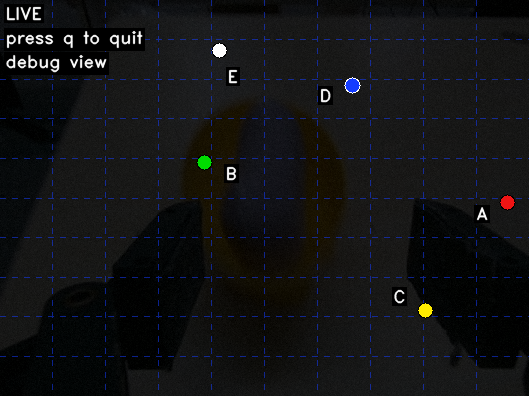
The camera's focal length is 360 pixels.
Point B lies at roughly 19.7 centimeters from the camera.
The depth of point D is 36.6 centimeters.
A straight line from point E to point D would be 15.6 centimeters long.
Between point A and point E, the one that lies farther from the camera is point E.
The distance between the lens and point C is 18.6 centimeters.
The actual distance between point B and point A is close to 21.4 centimeters.
